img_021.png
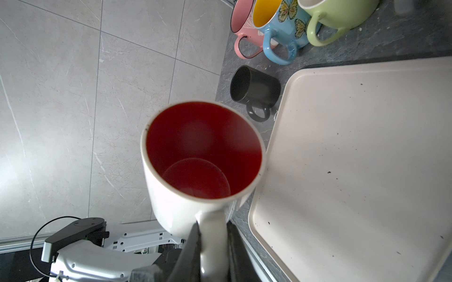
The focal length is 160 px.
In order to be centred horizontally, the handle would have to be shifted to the left.
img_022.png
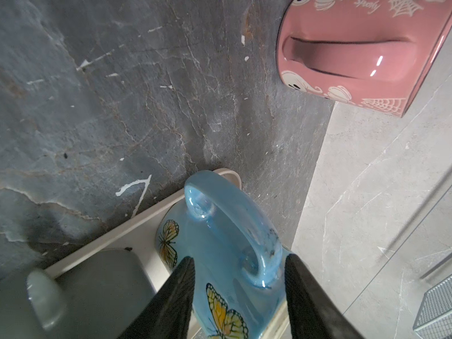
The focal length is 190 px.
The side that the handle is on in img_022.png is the right.
